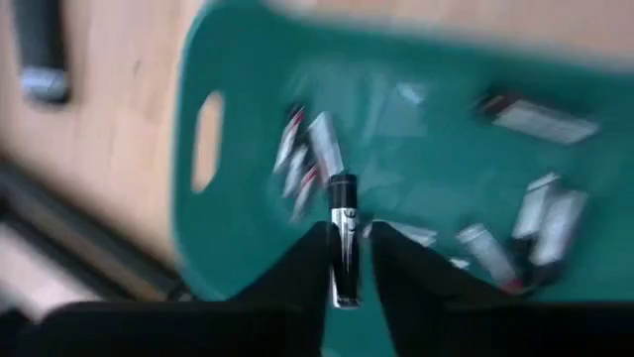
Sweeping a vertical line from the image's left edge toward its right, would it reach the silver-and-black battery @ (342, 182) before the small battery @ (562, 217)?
yes
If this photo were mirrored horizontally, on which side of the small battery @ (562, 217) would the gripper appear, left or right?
right
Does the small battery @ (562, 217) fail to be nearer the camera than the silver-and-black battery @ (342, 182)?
yes
